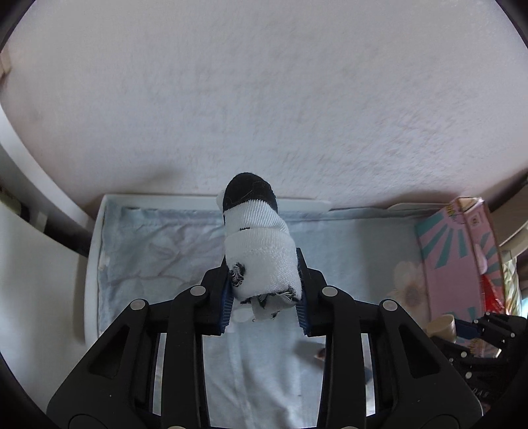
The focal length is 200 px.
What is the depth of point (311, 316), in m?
0.066
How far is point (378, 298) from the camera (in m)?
0.257
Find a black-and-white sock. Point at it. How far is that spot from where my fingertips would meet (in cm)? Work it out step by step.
Where the fingertips would meet: pixel (262, 267), depth ≈ 13.1 cm
Black-and-white sock: pixel (261, 253), depth ≈ 8.8 cm
Ahead = object depth - fingertip depth = 8.8 - 13.1 = -4.3 cm
Right of the fingertips ≈ 0.0 cm
Down from the fingertips ≈ -1.7 cm
Total distance = sqrt(ahead^2 + right^2 + down^2) = sqrt((-4.3)^2 + 0.0^2 + (-1.7)^2) = 4.6 cm
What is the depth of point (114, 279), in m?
0.202
